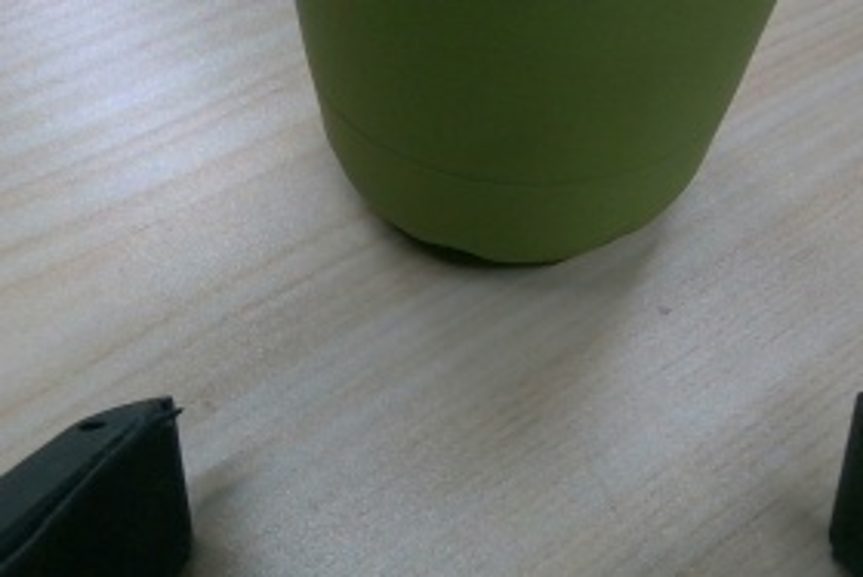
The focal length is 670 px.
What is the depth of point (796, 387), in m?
0.109
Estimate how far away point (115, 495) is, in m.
0.068
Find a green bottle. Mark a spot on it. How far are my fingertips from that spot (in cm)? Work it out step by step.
Where the fingertips would meet: pixel (513, 415), depth ≈ 11.4 cm
Green bottle: pixel (522, 112), depth ≈ 8.5 cm
Ahead = object depth - fingertip depth = 8.5 - 11.4 = -2.9 cm
Right of the fingertips ≈ -0.1 cm
Down from the fingertips ≈ -4.0 cm
Total distance = sqrt(ahead^2 + right^2 + down^2) = sqrt((-2.9)^2 + (-0.1)^2 + (-4.0)^2) = 4.9 cm
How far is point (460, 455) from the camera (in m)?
0.103
